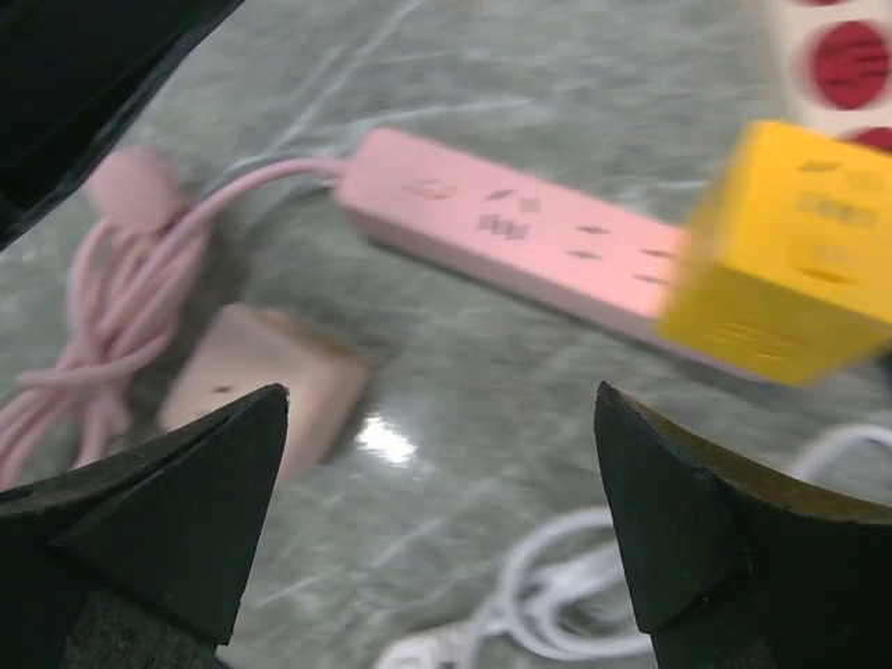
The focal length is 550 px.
> so is the yellow plug at (782, 293) left of the tool tip or what
(yes/no)
No
> So is the pink power strip at (565, 250) left of the fingers, or right of them?
right
> Would the hand remain short of the yellow plug at (782, 293) following a 0.7 inches forward move along its axis? (yes/no)
Yes
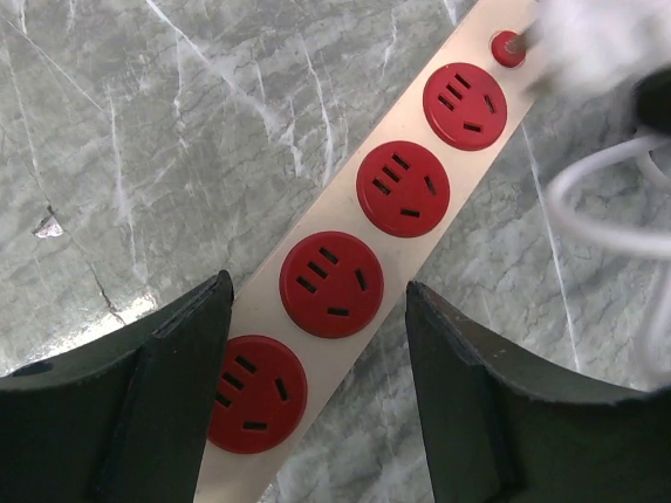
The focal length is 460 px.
> so is the beige power strip at (233, 482) left of the tool tip or what
(yes/no)
Yes
